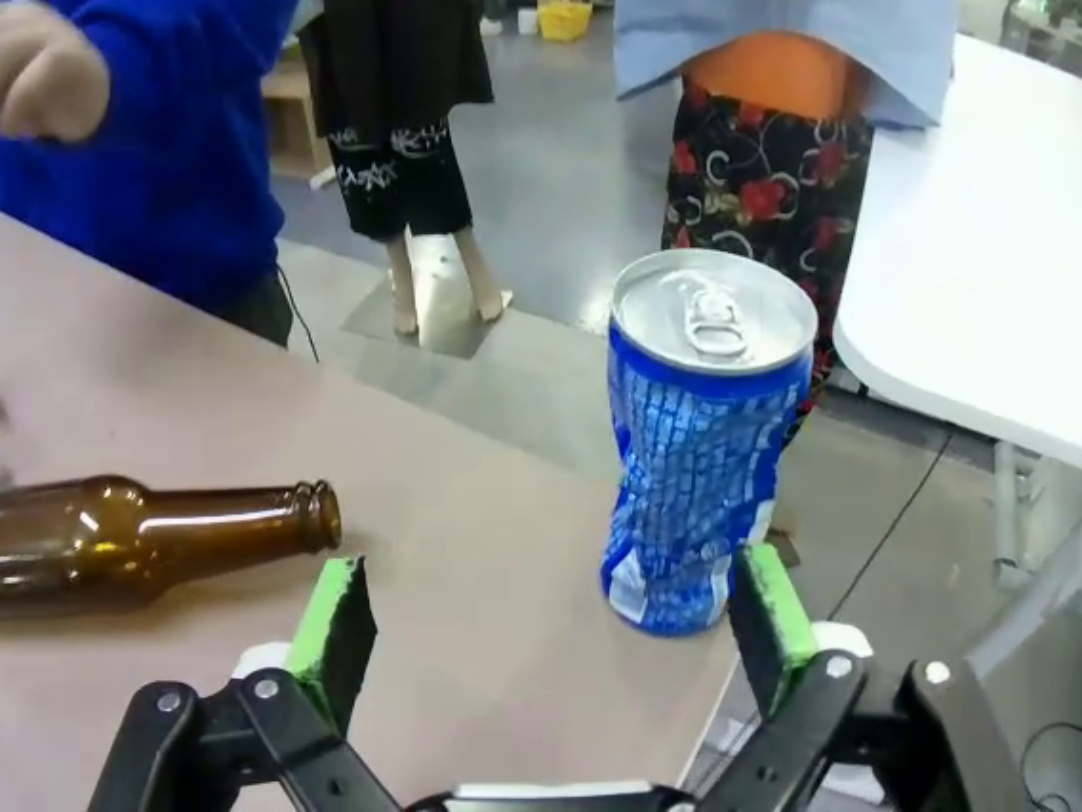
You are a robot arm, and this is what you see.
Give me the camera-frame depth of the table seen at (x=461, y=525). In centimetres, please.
About 27.0 cm
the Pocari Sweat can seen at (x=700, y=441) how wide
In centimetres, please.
About 4.7 cm
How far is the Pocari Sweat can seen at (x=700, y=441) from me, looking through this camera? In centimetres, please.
About 16.3 cm
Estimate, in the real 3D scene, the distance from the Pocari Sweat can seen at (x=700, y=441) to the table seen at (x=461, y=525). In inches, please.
About 5.3 in
